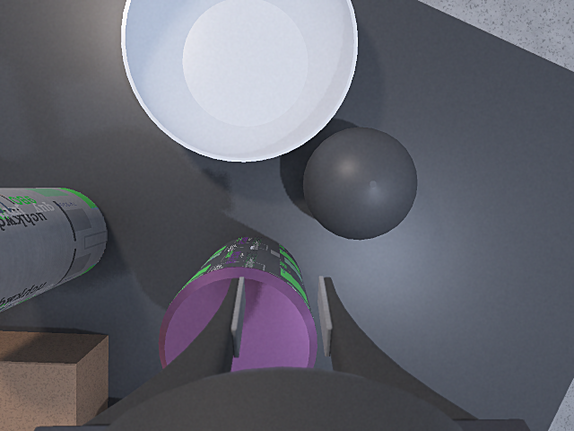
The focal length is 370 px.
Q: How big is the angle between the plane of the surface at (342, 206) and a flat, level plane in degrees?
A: 36 deg
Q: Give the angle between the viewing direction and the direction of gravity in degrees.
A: 5 deg
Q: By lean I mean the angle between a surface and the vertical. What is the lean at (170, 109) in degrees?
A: 38 deg
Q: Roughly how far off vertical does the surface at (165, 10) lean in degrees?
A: 41 deg
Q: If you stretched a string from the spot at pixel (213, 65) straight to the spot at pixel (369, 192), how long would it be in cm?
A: 14.5 cm
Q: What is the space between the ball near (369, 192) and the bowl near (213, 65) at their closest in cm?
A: 0.6 cm
